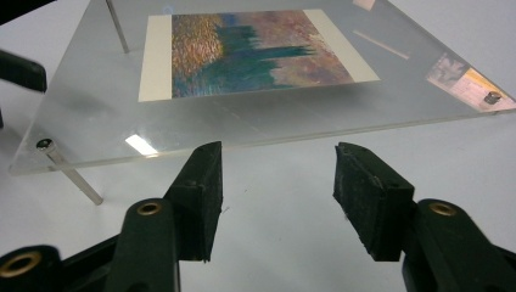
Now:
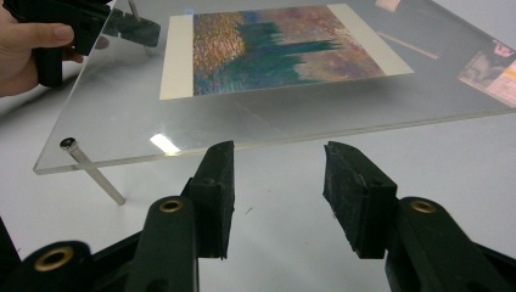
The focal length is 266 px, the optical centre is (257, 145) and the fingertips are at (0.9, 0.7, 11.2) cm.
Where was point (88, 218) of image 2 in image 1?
[63, 219]
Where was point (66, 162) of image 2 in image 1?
[43, 163]
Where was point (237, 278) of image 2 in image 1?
[219, 277]
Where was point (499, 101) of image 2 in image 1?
[461, 101]
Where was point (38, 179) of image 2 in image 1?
[12, 180]
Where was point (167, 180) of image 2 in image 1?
[146, 181]
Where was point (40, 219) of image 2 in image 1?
[11, 222]
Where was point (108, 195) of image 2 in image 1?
[86, 195]
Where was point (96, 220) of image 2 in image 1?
[73, 221]
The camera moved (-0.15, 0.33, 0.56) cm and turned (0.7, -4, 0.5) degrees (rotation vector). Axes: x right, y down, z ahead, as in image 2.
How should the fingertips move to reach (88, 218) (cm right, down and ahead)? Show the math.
In image 1: (63, 219)
Lens distortion: small
With the camera's turn undone = (63, 219) rotated by (-0.7, 4, -0.5) degrees = (90, 221)
Disparity in y = 221 - 218 = 3 px, too small to triangulate
Depth by eye ~ 19.4 cm
Right of the camera ~ -12.5 cm
Down from the camera ~ 5.4 cm
Offset = (right, down, depth) - fingertips = (-12.5, 5.4, 19.4) - (0.9, 0.7, 11.2) = (-13.4, 4.7, 8.2) cm
Would closing now pinch that exact spot? no
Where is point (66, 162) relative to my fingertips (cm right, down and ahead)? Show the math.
In image 1: (43, 163)
Lens distortion: small
With the camera's turn undone = (43, 163) rotated by (-0.7, 4, -0.5) degrees = (72, 167)
Disparity in x = 72 - 66 = 6 px, too small to triangulate
Depth by eye ~ 15.2 cm
Right of the camera = (x - centre x) * depth / focal length = (66 - 257) * 15.2 / 266 = -10.9 cm
Down from the camera = (y - centre y) * depth / focal length = (162 - 145) * 15.2 / 266 = 1.0 cm
Offset = (right, down, depth) - fingertips = (-10.9, 1.0, 15.2) - (0.9, 0.7, 11.2) = (-11.8, 0.3, 4.0) cm
Would closing now pinch that exact spot? no
